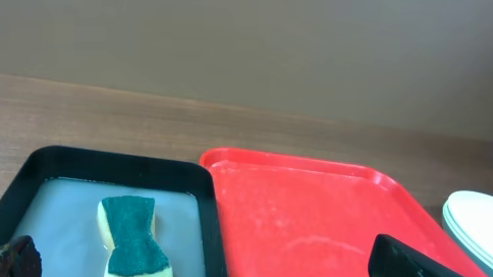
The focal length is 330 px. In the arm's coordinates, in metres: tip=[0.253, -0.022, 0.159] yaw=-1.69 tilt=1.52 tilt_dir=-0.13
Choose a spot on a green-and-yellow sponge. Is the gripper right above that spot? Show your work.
Green-and-yellow sponge: pixel (133, 247)
Where the gripper would land: below the image
Error right in the image: about -0.028 m
Error up in the image: about 0.121 m
Image right, in the arm's axes = (cos(yaw), sin(yaw)) = (cos(-1.69), sin(-1.69)) = (-0.119, -0.993)
Image up, in the arm's axes = (-sin(yaw), cos(yaw)) = (0.993, -0.119)
Move = error right * image right + error up * image up = -0.028 * (-0.119, -0.993) + 0.121 * (0.993, -0.119) = (0.123, 0.013) m
Target = tip + move = (0.253, -0.022) + (0.123, 0.013) = (0.376, -0.009) m
Distance to move = sqrt(0.123^2 + 0.013^2) = 0.124 m
Lined up (within 0.02 m)? 0.124 >= 0.02, so no
